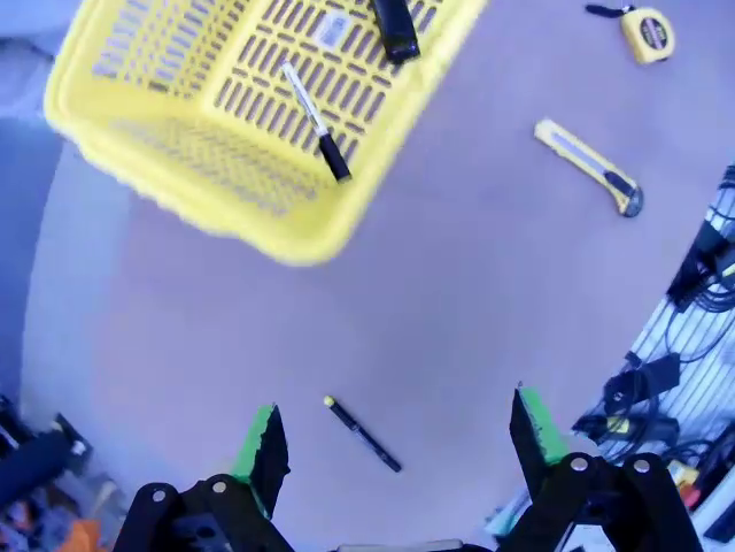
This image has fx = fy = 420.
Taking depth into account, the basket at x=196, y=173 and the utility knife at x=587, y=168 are 13.9 inches apart.
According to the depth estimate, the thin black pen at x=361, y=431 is 18.2 inches from the camera.
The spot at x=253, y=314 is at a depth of 17.7 inches.
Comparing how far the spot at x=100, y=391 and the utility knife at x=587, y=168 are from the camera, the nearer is the utility knife at x=587, y=168.
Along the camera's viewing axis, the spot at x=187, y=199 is 9.1 inches out.
